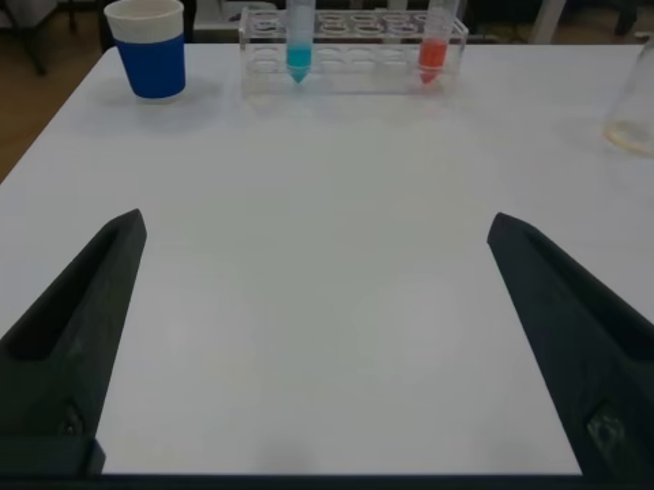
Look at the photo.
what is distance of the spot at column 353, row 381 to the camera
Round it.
Approx. 25 centimetres.
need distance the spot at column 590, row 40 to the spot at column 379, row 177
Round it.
Approx. 315 centimetres.
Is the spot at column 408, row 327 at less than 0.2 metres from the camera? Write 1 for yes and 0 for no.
0
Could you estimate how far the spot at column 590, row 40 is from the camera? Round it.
Approx. 285 centimetres.
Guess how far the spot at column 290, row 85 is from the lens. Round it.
Approx. 51 centimetres.
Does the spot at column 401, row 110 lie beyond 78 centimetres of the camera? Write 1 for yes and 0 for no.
0
